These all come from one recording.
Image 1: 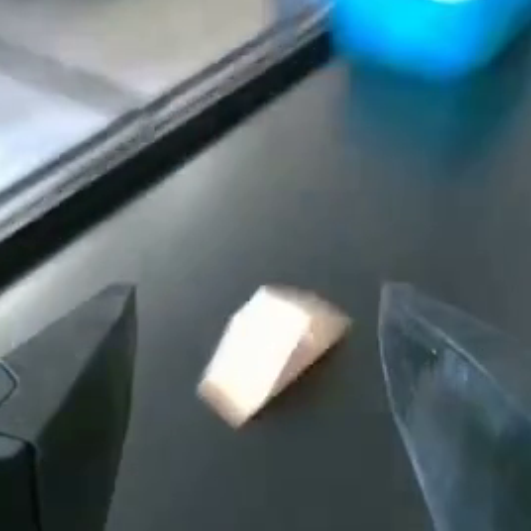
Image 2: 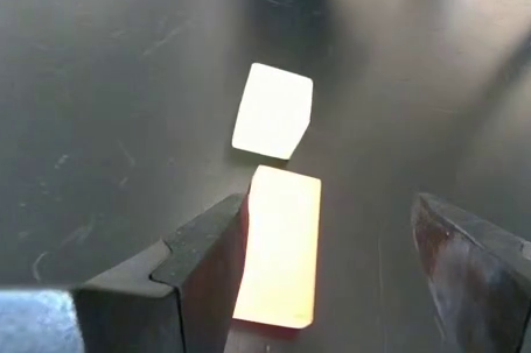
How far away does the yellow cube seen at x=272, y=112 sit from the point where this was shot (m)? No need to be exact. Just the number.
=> 0.16
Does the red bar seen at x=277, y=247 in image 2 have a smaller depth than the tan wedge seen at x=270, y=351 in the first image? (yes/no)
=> Yes.
